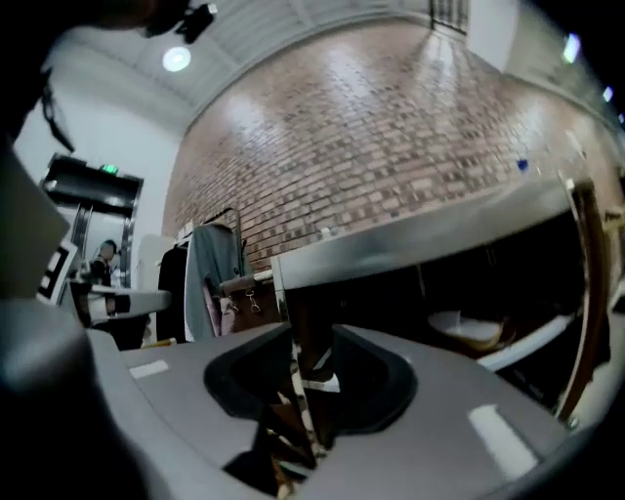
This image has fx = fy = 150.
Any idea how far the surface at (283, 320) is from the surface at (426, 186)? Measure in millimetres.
842
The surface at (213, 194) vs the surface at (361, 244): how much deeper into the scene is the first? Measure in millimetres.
1029
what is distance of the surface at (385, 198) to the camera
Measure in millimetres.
677
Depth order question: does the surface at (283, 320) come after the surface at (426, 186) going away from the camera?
no
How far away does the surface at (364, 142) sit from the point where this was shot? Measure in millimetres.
743
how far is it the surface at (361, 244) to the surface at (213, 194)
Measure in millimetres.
1591
